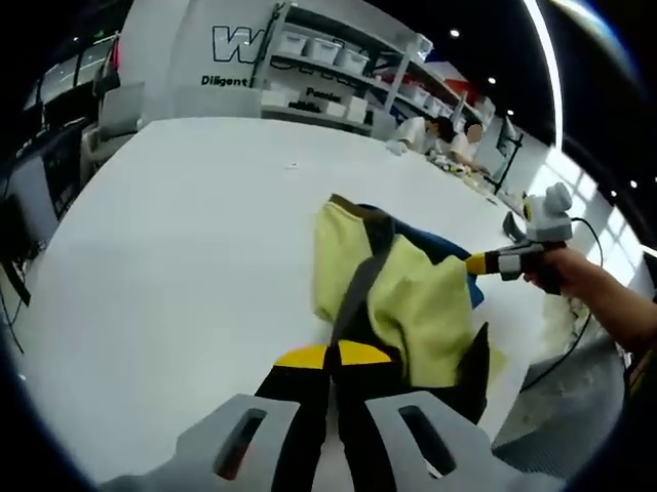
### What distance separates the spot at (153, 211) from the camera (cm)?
22.0 cm

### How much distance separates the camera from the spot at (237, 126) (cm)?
64.4 cm

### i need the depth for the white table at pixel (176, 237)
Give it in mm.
206 mm

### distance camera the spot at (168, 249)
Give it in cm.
18.9 cm

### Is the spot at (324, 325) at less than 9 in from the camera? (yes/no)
yes

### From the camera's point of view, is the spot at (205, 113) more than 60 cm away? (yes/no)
yes

